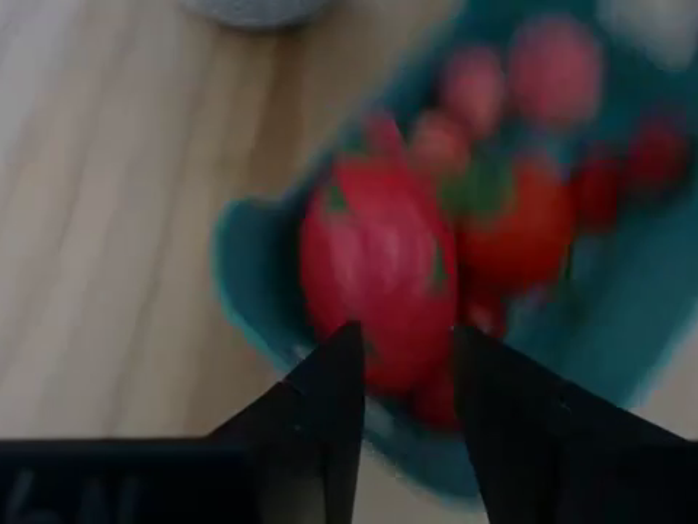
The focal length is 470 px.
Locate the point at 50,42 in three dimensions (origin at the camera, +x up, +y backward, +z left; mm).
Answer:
(95, -208, 130)

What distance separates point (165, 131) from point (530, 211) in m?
0.145

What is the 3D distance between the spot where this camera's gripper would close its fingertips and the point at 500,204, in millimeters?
61

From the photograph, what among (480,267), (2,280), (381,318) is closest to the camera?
(381,318)

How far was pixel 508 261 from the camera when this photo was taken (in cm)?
14.3

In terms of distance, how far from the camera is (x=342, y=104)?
0.204m

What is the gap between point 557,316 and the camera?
161mm

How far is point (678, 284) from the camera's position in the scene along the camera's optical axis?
0.128 meters

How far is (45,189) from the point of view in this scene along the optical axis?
18.0 cm

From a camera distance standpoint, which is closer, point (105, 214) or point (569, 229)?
point (569, 229)

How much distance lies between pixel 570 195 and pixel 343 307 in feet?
0.287

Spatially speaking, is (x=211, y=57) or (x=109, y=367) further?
(x=211, y=57)

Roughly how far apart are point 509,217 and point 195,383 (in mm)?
114

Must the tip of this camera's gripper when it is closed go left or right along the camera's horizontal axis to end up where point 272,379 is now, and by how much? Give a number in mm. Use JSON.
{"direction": "left", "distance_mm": 39}

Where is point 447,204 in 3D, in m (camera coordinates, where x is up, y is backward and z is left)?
(0.017, -0.140, -0.029)

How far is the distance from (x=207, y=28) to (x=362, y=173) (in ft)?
0.449

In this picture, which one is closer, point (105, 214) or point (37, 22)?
point (105, 214)

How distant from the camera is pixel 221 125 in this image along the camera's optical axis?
19.6cm

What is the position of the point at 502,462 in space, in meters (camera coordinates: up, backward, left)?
(-0.033, -0.076, -0.025)

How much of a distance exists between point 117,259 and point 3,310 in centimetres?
3.9

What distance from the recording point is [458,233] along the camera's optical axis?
0.142 meters

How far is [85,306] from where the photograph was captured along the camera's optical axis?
16.4cm

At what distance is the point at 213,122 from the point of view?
0.645 feet

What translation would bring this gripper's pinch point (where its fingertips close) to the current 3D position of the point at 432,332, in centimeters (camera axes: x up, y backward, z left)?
(0.2, -1.3, -0.8)

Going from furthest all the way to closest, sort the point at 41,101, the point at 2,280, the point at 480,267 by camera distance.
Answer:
the point at 41,101 > the point at 2,280 > the point at 480,267

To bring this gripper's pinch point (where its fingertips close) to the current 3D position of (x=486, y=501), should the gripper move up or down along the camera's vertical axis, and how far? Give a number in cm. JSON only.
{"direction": "down", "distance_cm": 2.3}

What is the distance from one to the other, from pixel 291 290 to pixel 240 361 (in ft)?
0.109
